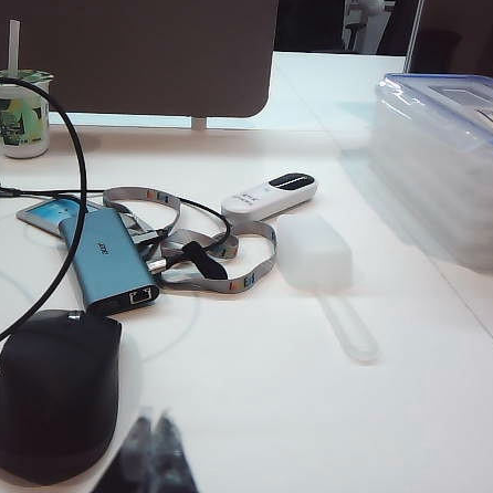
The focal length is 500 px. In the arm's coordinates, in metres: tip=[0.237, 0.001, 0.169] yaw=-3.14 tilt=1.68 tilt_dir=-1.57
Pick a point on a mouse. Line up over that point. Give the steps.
Mouse: pixel (49, 387)
Going straight down, the gripper lands: below the picture
Gap right in the picture ~ -0.072 m
Gap up in the picture ~ 0.125 m
Picture right, in the arm's axes = (cos(yaw), sin(yaw)) = (cos(-3.14), sin(-3.14)) = (-1.000, -0.002)
Picture up, in the arm's axes = (-sin(yaw), cos(yaw)) = (0.002, -1.000)
Move = gap right * picture right + gap up * picture up = -0.072 * (-1.000, -0.002) + 0.125 * (0.002, -1.000) = (0.072, -0.125) m
Target = tip + move = (0.237, 0.001) + (0.072, -0.125) = (0.309, -0.124) m
Length of the move = sqrt(0.072**2 + (-0.125)**2) = 0.144 m
Lined up before moving (within 0.02 m)? 0.144 >= 0.02, so no
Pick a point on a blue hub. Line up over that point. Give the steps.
Blue hub: pixel (105, 259)
Going straight down, the gripper lands: below the picture
Gap right in the picture ~ -0.074 m
Gap up in the picture ~ 0.278 m
Picture right, in the arm's axes = (cos(yaw), sin(yaw)) = (cos(-3.14), sin(-3.14)) = (-1.000, -0.002)
Picture up, in the arm's axes = (-sin(yaw), cos(yaw)) = (0.002, -1.000)
Move = gap right * picture right + gap up * picture up = -0.074 * (-1.000, -0.002) + 0.278 * (0.002, -1.000) = (0.075, -0.278) m
Target = tip + move = (0.237, 0.001) + (0.075, -0.278) = (0.312, -0.277) m
Length of the move = sqrt(0.075**2 + (-0.278)**2) = 0.288 m
Lined up before moving (within 0.02 m)? 0.288 >= 0.02, so no
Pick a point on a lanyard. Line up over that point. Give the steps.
Lanyard: pixel (217, 252)
Going straight down, the gripper lands: below the picture
Gap right in the picture ~ 0.016 m
Gap up in the picture ~ 0.313 m
Picture right, in the arm's axes = (cos(yaw), sin(yaw)) = (cos(-3.14), sin(-3.14)) = (-1.000, -0.002)
Picture up, in the arm's axes = (-sin(yaw), cos(yaw)) = (0.002, -1.000)
Move = gap right * picture right + gap up * picture up = 0.016 * (-1.000, -0.002) + 0.313 * (0.002, -1.000) = (-0.015, -0.313) m
Target = tip + move = (0.237, 0.001) + (-0.015, -0.313) = (0.222, -0.312) m
Length of the move = sqrt((-0.015)**2 + (-0.313)**2) = 0.313 m
Lined up before moving (within 0.02 m)? 0.313 >= 0.02, so no
